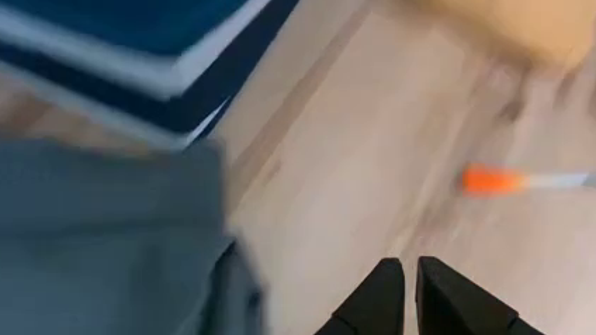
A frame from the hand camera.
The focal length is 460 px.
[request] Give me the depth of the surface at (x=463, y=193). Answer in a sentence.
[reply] The camera is 11.2 in from the surface at (x=463, y=193).
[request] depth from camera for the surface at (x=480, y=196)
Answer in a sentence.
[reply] It's roughly 11.3 in from the lens.
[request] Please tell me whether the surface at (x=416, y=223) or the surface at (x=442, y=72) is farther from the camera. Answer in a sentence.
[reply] The surface at (x=442, y=72), it's more distant.
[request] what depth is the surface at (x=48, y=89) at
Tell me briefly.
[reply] Looks like 10.7 in.
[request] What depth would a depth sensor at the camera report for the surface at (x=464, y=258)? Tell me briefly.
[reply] Around 10.5 in.
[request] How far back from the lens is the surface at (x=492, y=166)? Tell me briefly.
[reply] About 11.7 in from the camera.
